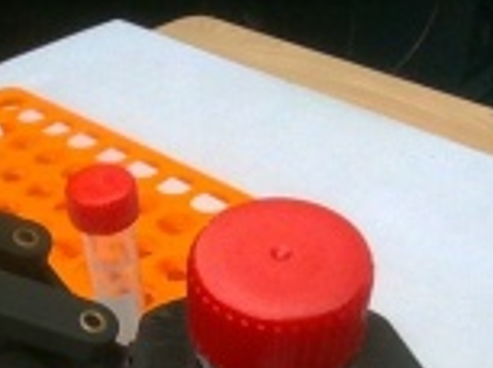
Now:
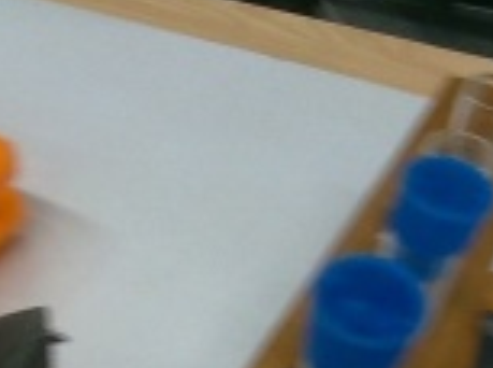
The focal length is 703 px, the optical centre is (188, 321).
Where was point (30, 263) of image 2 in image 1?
hidden
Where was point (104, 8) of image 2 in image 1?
[362, 102]
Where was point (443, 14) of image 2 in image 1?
out of view
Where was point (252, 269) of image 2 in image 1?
out of view
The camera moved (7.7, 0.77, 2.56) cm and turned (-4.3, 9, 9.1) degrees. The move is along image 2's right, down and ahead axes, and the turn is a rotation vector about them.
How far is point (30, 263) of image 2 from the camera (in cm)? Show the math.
Same point in image 1: hidden, so can't triangulate
Depth ~ 29.2 cm
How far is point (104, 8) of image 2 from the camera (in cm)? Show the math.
Same point in image 1: (362, 102)
Lens distortion: small
With the camera's turn undone = (362, 102) rotated by (4.3, -9, -9.1) degrees = (211, 32)
Disparity in x = 211 - 104 = 107 px
Pixels from centre = 211 - 188 = 23 px
Depth = (focal length * move right - pixels from centre * move ahead) / disparity = (703 * 7.7 - 23 * 2.56) / 107 = (5413.1 - 58.88) / 107 = 5354.22 / 107 = 50.0 cm
